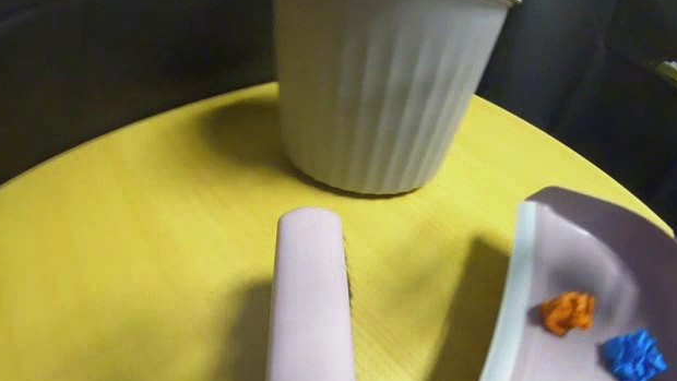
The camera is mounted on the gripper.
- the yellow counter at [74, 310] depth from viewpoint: 20.3cm
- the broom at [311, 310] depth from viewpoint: 12.6cm
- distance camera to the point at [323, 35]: 25.4cm
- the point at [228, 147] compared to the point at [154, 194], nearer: the point at [154, 194]
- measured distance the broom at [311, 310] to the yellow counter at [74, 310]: 21.8cm
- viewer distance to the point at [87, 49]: 32.0cm
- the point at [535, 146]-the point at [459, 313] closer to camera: the point at [459, 313]
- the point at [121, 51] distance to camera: 35.8cm
